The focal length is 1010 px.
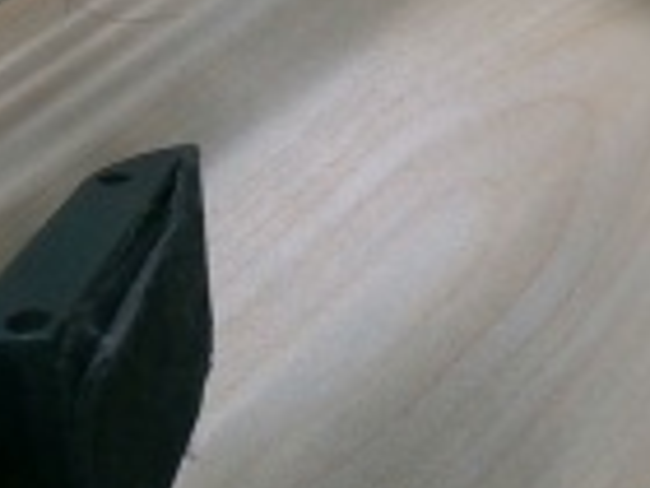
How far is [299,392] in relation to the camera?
0.13 meters

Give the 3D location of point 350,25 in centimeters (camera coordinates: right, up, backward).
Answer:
(0.4, 3.5, -15.8)

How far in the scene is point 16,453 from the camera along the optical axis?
0.07 m

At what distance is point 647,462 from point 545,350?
0.75 inches

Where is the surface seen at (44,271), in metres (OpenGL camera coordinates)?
(-0.020, -0.002, -0.077)

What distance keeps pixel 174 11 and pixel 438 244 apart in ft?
0.18

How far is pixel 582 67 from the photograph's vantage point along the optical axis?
0.513 ft

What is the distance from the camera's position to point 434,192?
0.15 m

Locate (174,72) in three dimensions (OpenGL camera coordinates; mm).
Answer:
(-22, 26, -153)

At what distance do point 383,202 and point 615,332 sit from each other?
0.122 feet

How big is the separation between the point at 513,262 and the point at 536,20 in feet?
0.14

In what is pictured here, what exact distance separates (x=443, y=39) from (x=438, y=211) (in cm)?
3.1

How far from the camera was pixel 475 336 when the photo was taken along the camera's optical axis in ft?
0.45

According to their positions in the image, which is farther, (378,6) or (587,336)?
(378,6)

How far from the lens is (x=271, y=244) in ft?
0.46

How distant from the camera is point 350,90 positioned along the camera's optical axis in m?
0.15

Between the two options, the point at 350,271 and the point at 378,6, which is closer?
the point at 350,271

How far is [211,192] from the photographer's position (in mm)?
144

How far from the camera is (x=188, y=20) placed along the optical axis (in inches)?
6.17

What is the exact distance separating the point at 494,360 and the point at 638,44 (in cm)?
6.1
